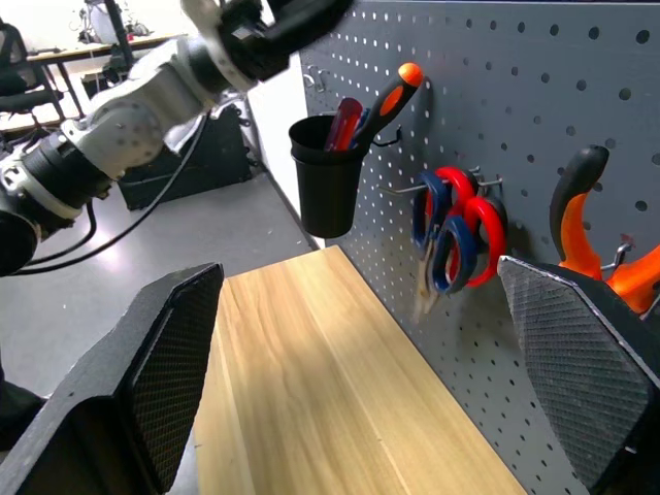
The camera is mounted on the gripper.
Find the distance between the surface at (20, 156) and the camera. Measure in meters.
0.317
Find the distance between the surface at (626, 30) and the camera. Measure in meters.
0.182
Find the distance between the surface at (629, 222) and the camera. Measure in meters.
0.200
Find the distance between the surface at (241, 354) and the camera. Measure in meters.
0.546
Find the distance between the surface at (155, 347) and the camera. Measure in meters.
0.065
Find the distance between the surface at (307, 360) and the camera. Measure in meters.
0.525
